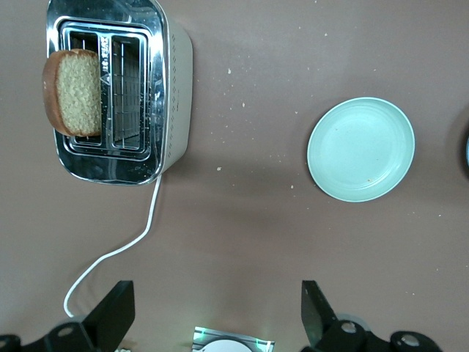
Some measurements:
In the gripper's forward direction, the gap from the tips to the toaster at (143, 49) measures 200 mm.
In the gripper's forward direction, the gap from the tips to the bread slice at (70, 73) measures 183 mm.
The tool-frame vertical offset from the gripper line to the toaster at (143, 49) comes out to 204 mm up.
Lining the jaws up with the bread slice at (70, 73) requires a translation of 186 mm to the left and 171 mm up.
Horizontally, the toaster at (143, 49) is offset from the gripper to the left.
